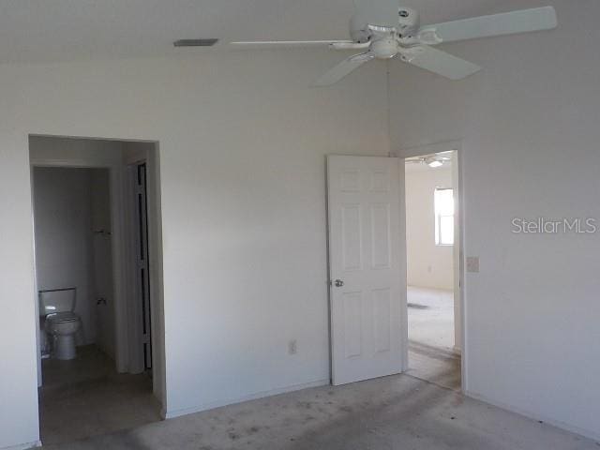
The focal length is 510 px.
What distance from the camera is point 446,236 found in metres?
9.51

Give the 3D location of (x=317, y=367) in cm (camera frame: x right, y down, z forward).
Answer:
(15, 120, 434)

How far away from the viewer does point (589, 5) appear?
3197 mm

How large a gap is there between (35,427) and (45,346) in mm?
2443

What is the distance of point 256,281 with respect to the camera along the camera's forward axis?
4043 millimetres

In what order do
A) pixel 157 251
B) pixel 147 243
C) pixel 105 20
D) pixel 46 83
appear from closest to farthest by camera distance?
pixel 105 20 < pixel 46 83 < pixel 157 251 < pixel 147 243

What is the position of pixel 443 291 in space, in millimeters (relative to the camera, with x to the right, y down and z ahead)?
(2594, 1191, 9234)

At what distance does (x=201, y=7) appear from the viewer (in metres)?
2.44

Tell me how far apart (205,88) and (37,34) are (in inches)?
56.4

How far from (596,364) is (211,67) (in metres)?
3.32

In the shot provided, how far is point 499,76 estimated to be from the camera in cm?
373

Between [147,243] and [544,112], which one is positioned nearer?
[544,112]

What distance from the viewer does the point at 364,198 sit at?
4469 millimetres

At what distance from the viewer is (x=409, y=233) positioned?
10.1m

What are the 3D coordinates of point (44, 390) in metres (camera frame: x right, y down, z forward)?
(-2.18, 1.41, 4.37)

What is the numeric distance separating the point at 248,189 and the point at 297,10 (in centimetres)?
147

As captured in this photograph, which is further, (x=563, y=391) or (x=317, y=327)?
(x=317, y=327)

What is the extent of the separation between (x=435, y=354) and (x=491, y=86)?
270cm

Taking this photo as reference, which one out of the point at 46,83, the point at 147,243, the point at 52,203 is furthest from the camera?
the point at 52,203

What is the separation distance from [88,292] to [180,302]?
270cm

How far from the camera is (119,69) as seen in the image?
3504 millimetres

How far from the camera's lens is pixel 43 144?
4395mm

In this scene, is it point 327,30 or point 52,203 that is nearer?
point 327,30
